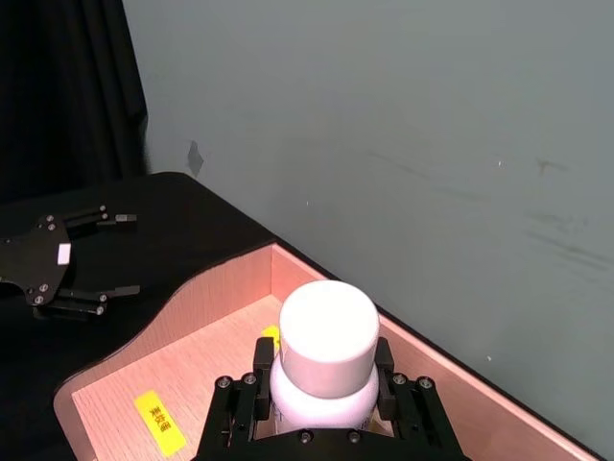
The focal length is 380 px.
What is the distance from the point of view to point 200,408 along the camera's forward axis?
24.9cm

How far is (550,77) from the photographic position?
275 mm

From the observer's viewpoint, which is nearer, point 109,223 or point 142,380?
point 142,380

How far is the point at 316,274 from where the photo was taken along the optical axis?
299mm

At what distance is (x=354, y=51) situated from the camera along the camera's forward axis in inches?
15.57

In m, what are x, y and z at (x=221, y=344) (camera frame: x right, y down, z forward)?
(-0.066, 0.090, 0.298)

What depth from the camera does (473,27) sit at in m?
0.303

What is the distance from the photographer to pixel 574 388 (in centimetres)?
33.1

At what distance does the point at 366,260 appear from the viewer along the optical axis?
0.481m

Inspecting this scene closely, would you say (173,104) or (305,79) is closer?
(305,79)

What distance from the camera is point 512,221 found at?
12.87 inches

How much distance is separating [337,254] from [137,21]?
657 millimetres

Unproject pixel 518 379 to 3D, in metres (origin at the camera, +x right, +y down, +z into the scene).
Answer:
(0.211, 0.147, 0.369)

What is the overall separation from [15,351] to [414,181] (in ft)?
1.457

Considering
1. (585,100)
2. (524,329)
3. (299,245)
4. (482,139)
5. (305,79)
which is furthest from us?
(299,245)

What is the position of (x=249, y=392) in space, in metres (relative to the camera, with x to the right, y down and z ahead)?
(-0.019, 0.057, 0.133)

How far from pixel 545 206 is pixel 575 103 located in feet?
0.264

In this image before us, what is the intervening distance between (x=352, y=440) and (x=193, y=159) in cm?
74.2

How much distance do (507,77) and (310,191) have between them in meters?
0.281

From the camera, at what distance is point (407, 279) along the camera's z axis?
17.27 inches

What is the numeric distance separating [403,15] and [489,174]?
165 mm

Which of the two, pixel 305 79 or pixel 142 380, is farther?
pixel 305 79

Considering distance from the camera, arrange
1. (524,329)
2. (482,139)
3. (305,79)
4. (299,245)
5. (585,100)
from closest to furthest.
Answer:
(585,100) < (482,139) < (524,329) < (305,79) < (299,245)
